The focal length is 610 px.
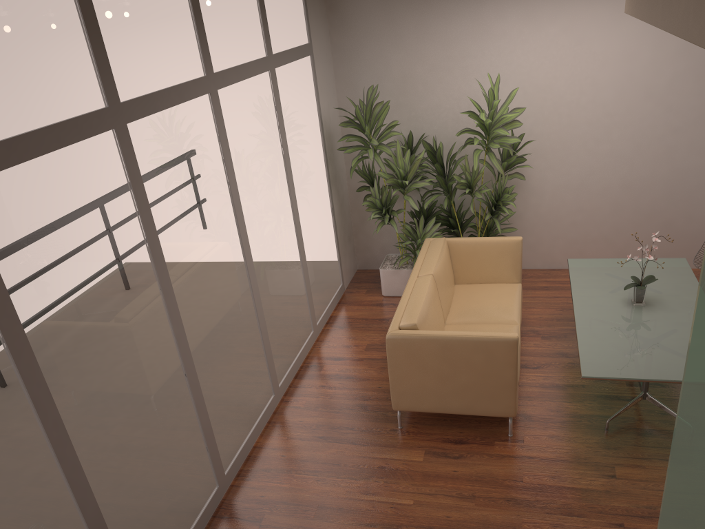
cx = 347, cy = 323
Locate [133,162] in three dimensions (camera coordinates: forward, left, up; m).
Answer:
(3.02, 1.07, 0.80)

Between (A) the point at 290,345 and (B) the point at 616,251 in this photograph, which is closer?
(A) the point at 290,345

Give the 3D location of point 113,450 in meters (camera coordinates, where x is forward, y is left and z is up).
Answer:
(2.93, 1.13, -0.61)

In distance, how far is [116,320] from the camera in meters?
2.94

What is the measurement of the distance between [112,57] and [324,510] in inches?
110

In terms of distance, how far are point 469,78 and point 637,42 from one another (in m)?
1.46

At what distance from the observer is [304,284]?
213 inches

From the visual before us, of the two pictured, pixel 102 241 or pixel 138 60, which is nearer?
pixel 102 241

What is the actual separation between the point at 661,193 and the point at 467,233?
1.89 meters

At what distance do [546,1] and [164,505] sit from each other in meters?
5.13

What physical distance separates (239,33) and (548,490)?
142 inches

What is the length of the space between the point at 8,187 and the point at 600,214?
543 cm

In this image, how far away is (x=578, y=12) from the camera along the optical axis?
533cm

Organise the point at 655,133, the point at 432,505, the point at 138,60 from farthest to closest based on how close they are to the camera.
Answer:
the point at 655,133, the point at 432,505, the point at 138,60

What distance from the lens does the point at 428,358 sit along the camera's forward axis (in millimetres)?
4083

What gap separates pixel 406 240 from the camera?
20.3 ft

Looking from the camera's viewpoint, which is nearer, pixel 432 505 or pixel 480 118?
pixel 432 505

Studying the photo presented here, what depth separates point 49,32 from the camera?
8.18ft

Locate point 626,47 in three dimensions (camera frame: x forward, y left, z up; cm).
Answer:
(536, -246, 244)

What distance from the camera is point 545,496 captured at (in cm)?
371

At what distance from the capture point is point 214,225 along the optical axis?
12.6 feet

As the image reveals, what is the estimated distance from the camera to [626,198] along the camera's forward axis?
5974mm

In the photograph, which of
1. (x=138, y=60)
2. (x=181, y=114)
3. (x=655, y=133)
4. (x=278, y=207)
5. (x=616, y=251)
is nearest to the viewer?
(x=138, y=60)
